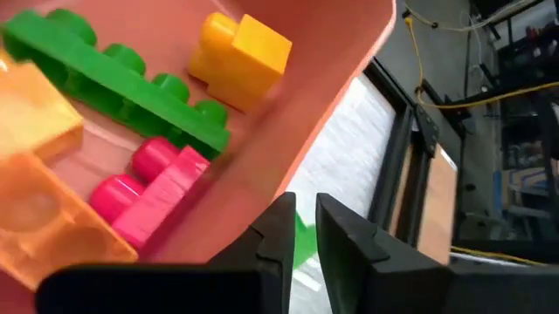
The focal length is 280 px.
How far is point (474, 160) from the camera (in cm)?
296.4
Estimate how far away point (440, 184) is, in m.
0.45
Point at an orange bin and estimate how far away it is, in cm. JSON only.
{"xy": [306, 20], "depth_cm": 23.0}
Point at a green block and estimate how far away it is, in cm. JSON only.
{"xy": [53, 39], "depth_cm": 15.3}
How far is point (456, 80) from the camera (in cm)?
308.7
